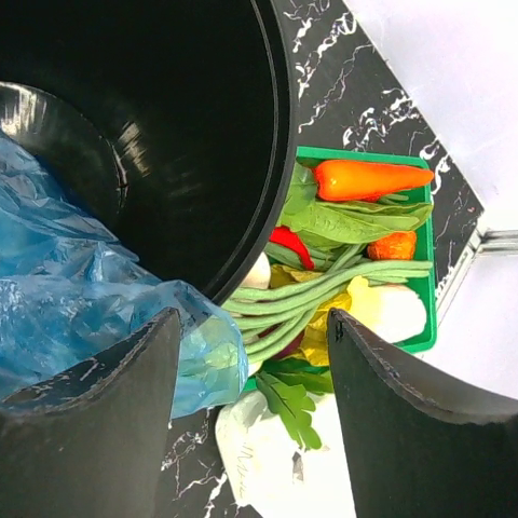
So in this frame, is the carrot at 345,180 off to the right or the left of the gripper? Right.
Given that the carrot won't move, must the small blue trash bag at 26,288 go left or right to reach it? Right.
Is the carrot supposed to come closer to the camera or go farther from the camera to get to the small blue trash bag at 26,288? Closer.
